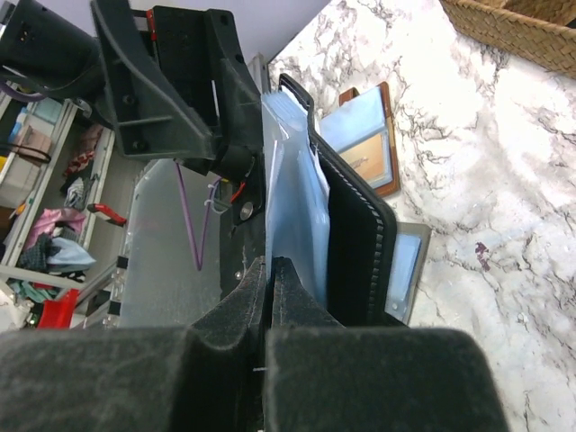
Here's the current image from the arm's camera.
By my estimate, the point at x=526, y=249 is 26.6 cm from the camera.
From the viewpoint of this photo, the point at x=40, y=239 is 187.3 cm away.
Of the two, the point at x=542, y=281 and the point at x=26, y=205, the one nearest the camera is the point at x=542, y=281.
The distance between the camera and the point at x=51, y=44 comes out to 26.4 cm.
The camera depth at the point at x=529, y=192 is 27.8 cm.
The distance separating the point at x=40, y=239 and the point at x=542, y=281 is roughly 222.7 cm.
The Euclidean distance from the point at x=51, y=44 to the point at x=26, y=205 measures 214.6 cm.
